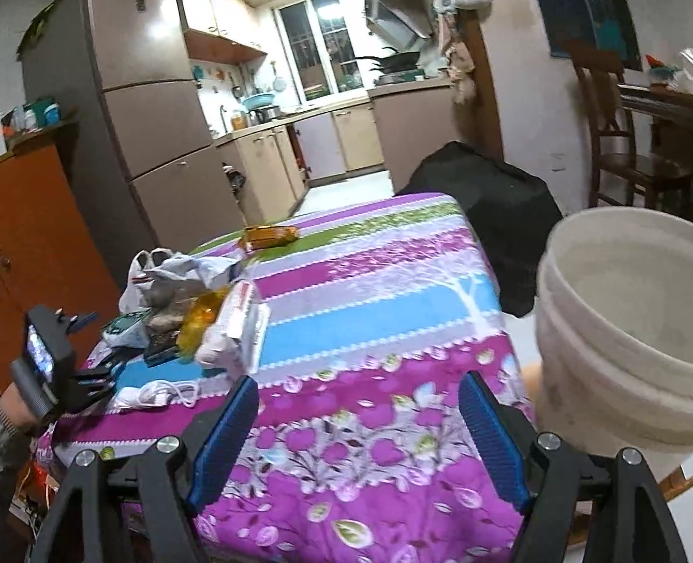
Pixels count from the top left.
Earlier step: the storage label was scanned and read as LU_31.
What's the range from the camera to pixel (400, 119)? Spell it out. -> One hundred fifty-three centimetres
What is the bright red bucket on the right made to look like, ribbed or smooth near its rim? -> The bucket is off-white, not red; it has ridges below the rim.
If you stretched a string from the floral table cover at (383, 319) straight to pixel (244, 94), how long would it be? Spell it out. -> Three hundred fifty-seven centimetres
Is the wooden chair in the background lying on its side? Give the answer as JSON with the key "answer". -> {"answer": "no"}
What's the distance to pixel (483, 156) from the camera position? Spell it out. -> One hundred thirty-three centimetres
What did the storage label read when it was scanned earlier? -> The storage label read LU_31.
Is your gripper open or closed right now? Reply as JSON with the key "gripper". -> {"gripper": "open"}
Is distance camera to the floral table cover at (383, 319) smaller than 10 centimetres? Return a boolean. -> False
